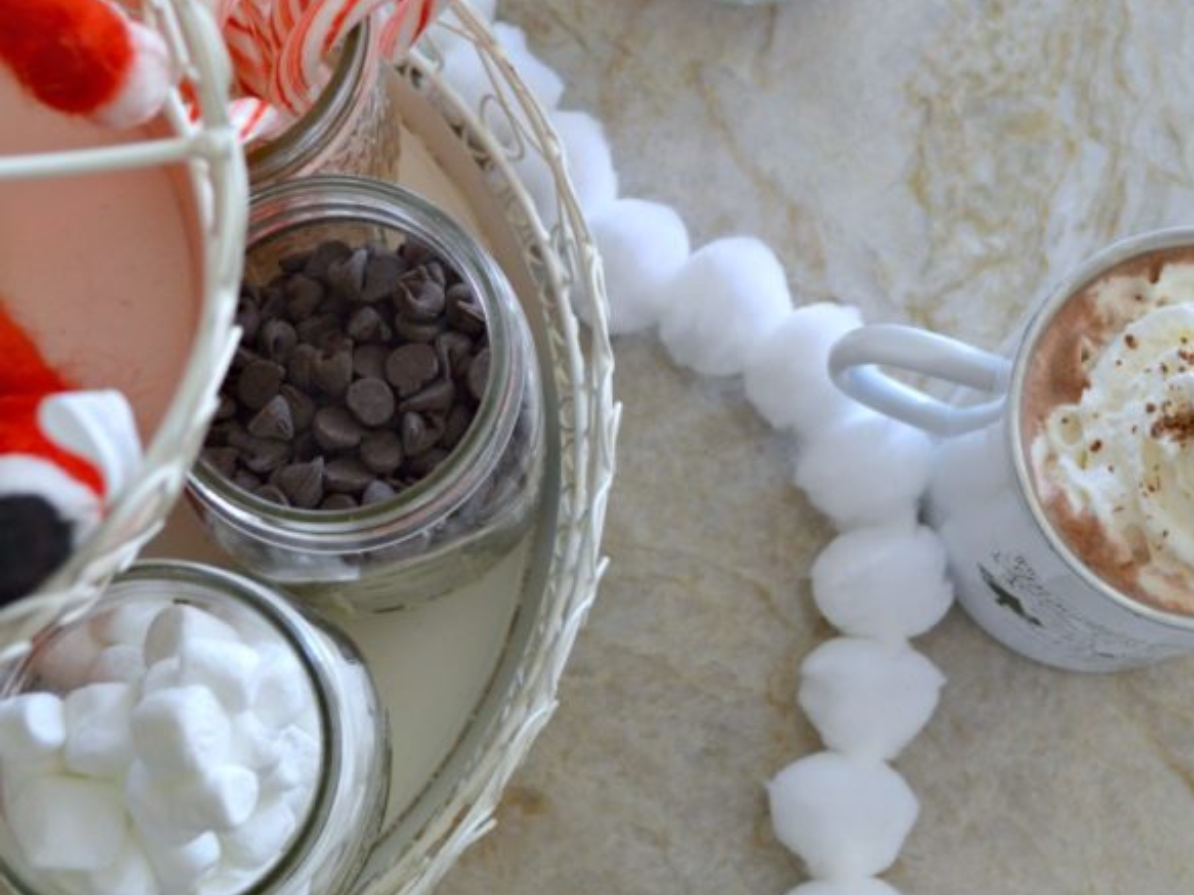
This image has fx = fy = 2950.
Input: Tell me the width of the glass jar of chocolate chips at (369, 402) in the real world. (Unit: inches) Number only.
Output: 3.5
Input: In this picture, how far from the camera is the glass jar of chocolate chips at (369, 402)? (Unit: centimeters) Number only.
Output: 61.4
